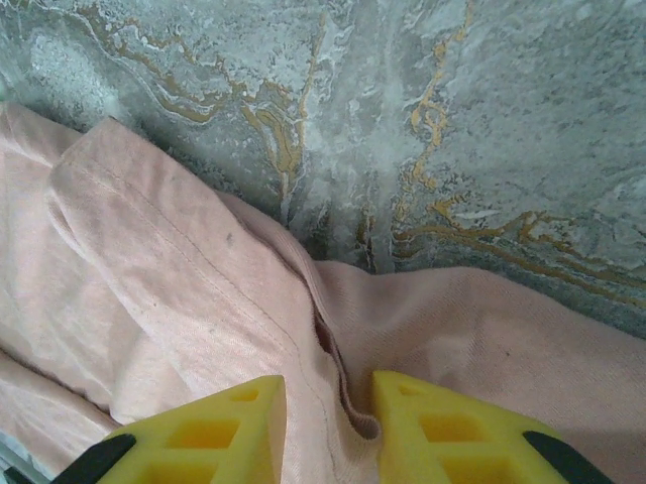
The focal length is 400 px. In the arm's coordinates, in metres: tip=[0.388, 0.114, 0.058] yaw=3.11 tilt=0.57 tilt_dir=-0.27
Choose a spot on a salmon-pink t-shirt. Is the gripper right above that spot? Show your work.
Salmon-pink t-shirt: at (152, 283)
Where the gripper would land: (364, 352)
Error right in the picture ≈ -0.087 m
Error up in the picture ≈ 0.003 m
Picture right, in the arm's axes = (cos(yaw), sin(yaw)) = (cos(3.11), sin(3.11)) = (-1.000, 0.032)
Picture up, in the arm's axes = (-sin(yaw), cos(yaw)) = (-0.032, -1.000)
Move = error right × picture right + error up × picture up = -0.087 × (-1.000, 0.032) + 0.003 × (-0.032, -1.000) = (0.087, -0.006) m
Target = tip + move = (0.388, 0.114) + (0.087, -0.006) = (0.475, 0.108) m
Distance to move = √(0.087² + (-0.006)²) = 0.087 m
Lined up (within 0.02 m)? 0.087 ≥ 0.02, so no
